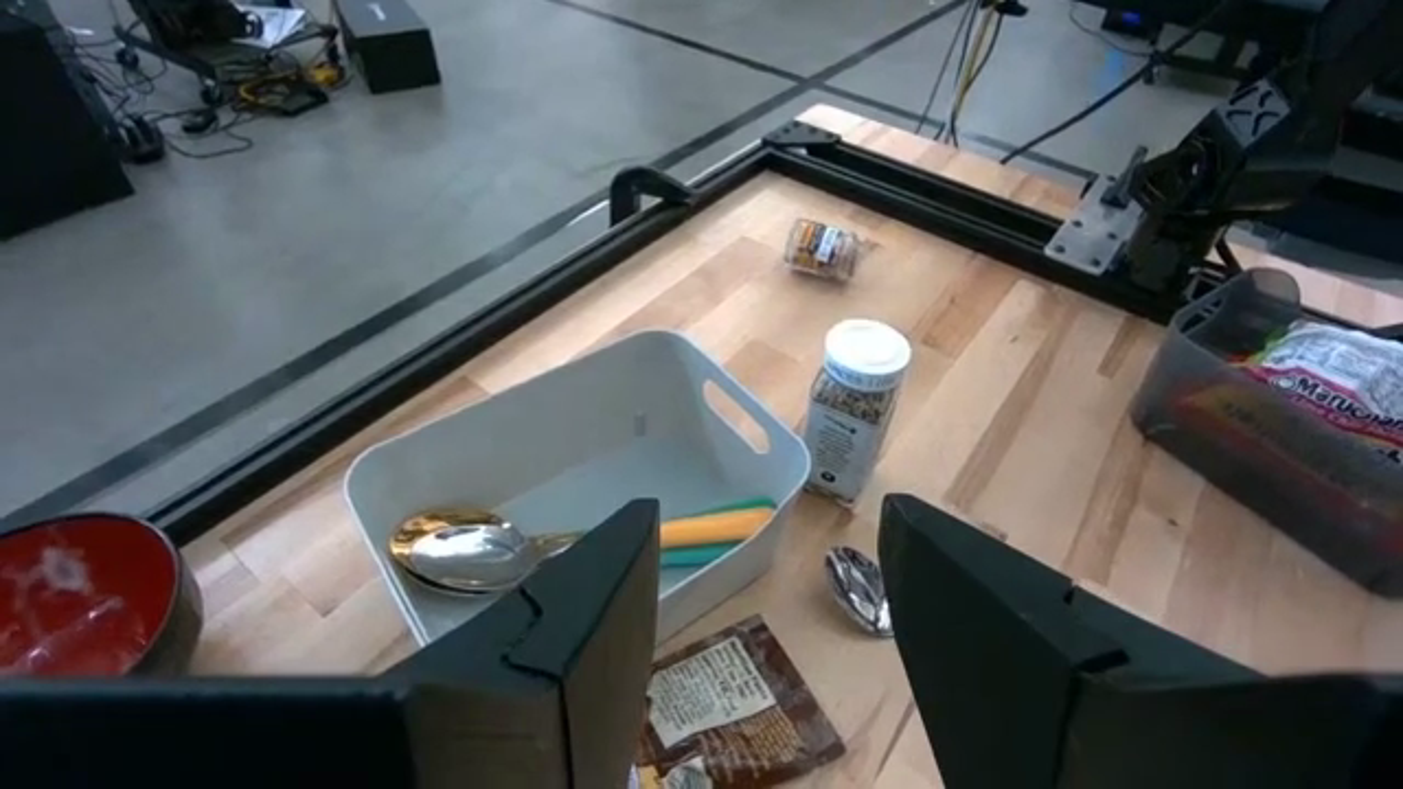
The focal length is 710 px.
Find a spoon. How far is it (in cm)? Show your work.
Position in the image: (856, 573)
Edge pixels: (846, 546), (868, 631)
Size in pixels = sqrt((868 - 846)^2 + (631 - 546)^2) = 88 px
Actual size: about 4.4 cm
Distance from the camera = focal length * actual size / size in pixels = 710 * 4.4 / 88 = 35.5 cm
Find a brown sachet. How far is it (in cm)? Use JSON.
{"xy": [737, 733], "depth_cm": 32.5}
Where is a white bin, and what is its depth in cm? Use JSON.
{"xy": [606, 435], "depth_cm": 43.6}
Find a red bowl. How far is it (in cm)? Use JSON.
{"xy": [99, 592], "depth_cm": 32.3}
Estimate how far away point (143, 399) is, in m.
1.60
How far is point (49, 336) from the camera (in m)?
1.73
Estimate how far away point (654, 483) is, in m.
0.43
